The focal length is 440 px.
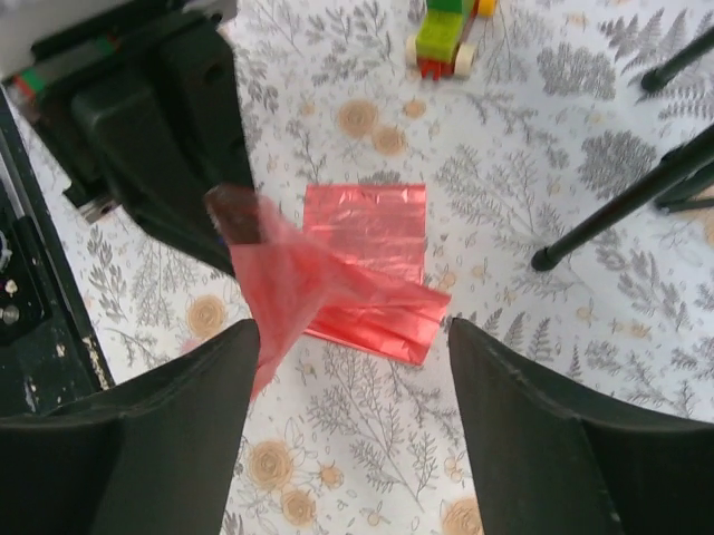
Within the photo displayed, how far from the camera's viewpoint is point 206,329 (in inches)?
16.24

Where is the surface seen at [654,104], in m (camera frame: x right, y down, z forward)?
(0.251, -0.142, 0.366)

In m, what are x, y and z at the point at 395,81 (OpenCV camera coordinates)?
(0.037, -0.183, 0.419)

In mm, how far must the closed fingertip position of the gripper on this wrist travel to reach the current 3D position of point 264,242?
67

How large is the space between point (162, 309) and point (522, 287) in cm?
33.4

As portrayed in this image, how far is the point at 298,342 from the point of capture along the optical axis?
15.41 inches

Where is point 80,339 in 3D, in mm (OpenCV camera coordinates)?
(-284, 69, 447)

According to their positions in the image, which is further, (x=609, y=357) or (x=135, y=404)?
(x=609, y=357)

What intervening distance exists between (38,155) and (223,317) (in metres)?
0.309

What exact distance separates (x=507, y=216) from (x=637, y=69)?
0.171 metres

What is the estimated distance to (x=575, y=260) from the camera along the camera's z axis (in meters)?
0.357

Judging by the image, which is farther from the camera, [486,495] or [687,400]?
[687,400]

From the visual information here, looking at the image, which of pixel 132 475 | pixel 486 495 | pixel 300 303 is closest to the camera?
pixel 132 475

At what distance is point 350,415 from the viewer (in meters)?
0.371

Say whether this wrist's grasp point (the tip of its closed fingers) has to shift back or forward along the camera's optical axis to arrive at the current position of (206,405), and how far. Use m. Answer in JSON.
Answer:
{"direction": "back", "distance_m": 0.048}

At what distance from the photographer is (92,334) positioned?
0.442 meters

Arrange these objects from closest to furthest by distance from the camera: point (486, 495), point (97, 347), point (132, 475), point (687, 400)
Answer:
point (132, 475), point (486, 495), point (687, 400), point (97, 347)

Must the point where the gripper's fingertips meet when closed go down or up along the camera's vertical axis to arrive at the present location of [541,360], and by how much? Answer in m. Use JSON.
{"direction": "down", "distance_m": 0.051}

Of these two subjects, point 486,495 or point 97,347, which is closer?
point 486,495

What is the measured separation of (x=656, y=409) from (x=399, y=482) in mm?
204

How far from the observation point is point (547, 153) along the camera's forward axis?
0.377m

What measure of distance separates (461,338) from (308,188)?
1.003ft

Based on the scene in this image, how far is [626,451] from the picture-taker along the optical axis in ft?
0.175

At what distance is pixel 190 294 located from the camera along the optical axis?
423 millimetres

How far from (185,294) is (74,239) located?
0.153m

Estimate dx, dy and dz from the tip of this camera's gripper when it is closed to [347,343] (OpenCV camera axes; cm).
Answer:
(-0.7, 4.3, 23.0)

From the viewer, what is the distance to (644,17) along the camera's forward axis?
381 millimetres
